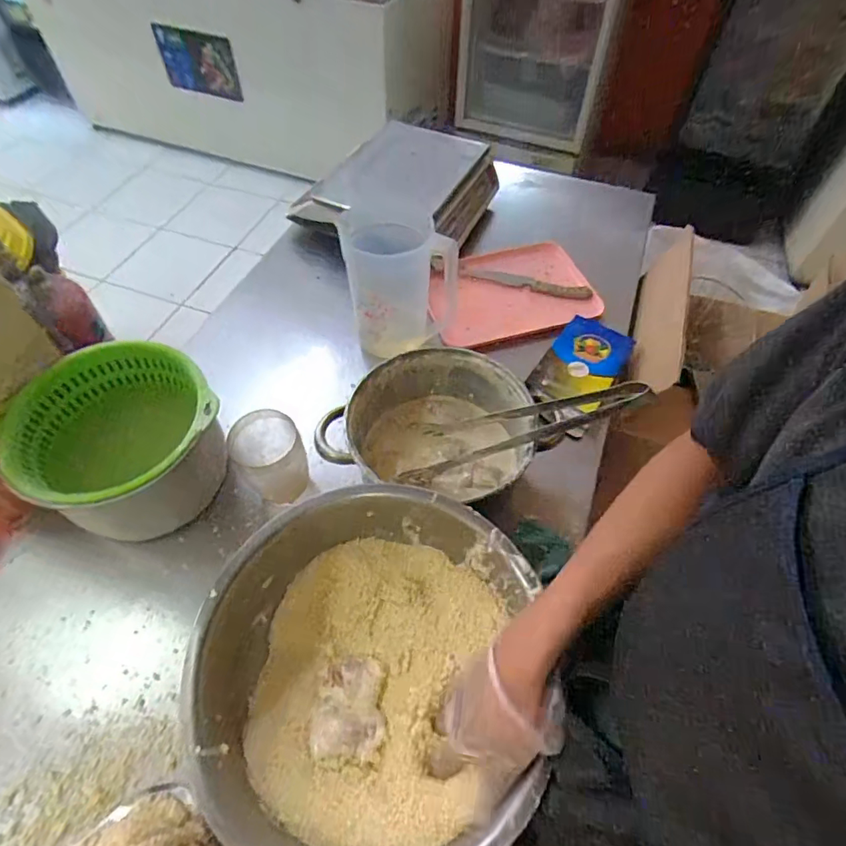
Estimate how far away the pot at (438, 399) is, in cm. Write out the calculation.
Edges: (316, 426), (542, 424)
Actual size ≈ 29.5 cm
Size in pixels = √((542 − 316)² + (426 − 424)²) = 226 px
Focal length ≈ 500 px
Distance = focal length × actual size / size in pixels = 500 × 29.5 / 226 = 65.3 cm
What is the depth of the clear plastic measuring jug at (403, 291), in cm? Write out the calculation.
Edges: (388, 222), (388, 359)
Actual size ≈ 20.6 cm
Size in pixels = 359 − 222 = 137 px
Distance = focal length × actual size / size in pixels = 500 × 20.6 / 137 = 75.2 cm
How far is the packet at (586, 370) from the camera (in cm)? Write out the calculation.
Edges: (539, 421), (625, 334)
Actual size ≈ 19.3 cm
Size in pixels = √((625 − 539)² + (421 − 334)²) = 122 px
Distance = focal length × actual size / size in pixels = 500 × 19.3 / 122 = 79.1 cm
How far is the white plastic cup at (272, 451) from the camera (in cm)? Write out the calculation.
Edges: (268, 409), (268, 502)
Actual size ≈ 12.1 cm
Size in pixels = 502 − 409 = 93 px
Distance = focal length × actual size / size in pixels = 500 × 12.1 / 93 = 65.1 cm
